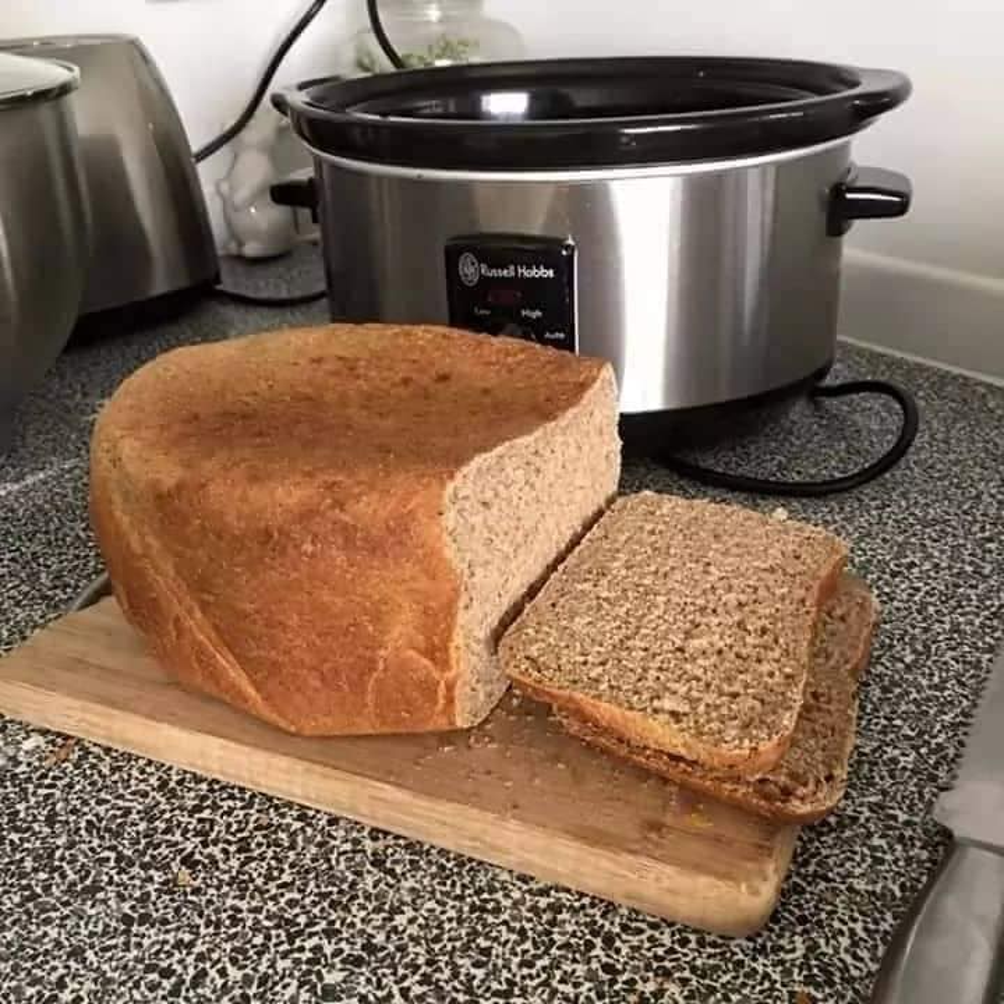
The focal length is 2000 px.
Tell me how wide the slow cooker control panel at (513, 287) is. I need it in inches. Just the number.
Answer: 2.9
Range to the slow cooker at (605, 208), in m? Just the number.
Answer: 1.060
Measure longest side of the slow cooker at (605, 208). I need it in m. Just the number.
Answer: 0.339
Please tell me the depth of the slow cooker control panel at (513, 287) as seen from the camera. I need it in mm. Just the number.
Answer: 1082
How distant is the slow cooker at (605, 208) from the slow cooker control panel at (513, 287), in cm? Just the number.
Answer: 6.7
